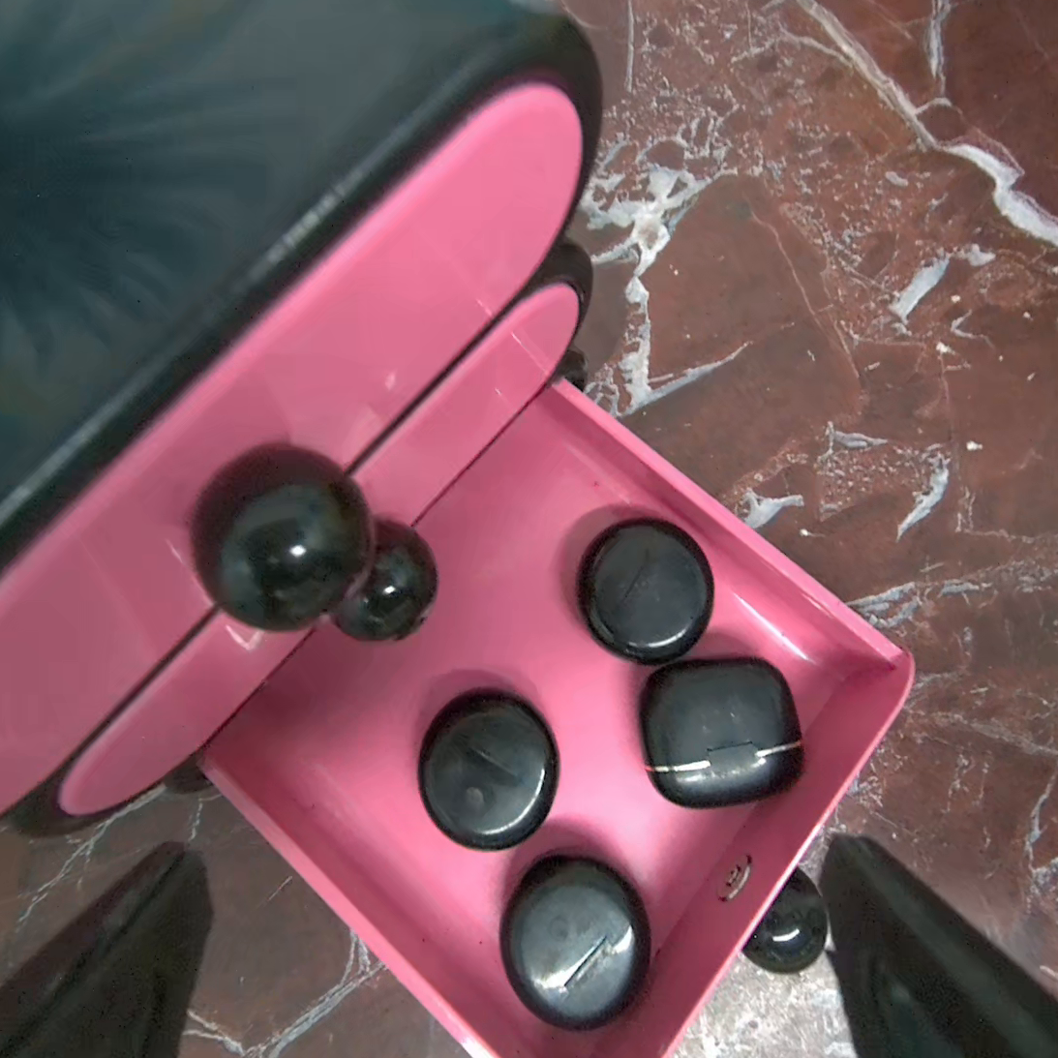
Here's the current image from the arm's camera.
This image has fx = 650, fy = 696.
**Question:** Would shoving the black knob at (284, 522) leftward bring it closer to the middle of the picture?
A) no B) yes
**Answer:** A) no

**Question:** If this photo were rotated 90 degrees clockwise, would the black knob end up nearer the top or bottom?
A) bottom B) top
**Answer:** B) top

